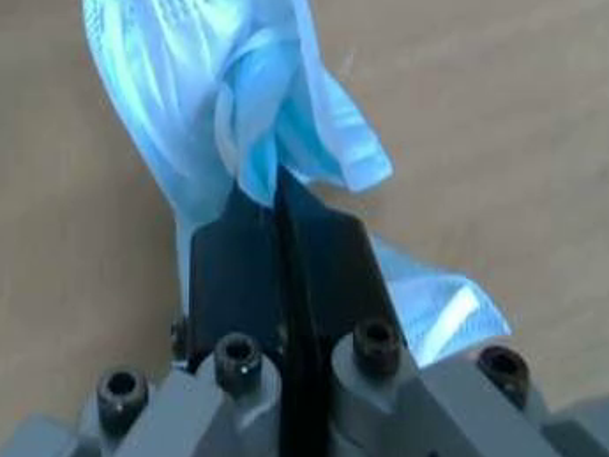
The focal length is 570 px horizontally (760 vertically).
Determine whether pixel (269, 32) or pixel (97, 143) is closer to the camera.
pixel (269, 32)
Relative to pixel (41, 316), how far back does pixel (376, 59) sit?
0.040 m
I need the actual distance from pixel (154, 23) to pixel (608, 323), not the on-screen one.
0.137 m
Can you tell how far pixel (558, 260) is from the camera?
0.177 m
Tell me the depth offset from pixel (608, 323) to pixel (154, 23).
-0.042 m
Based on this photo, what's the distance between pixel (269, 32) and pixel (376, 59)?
0.063 m
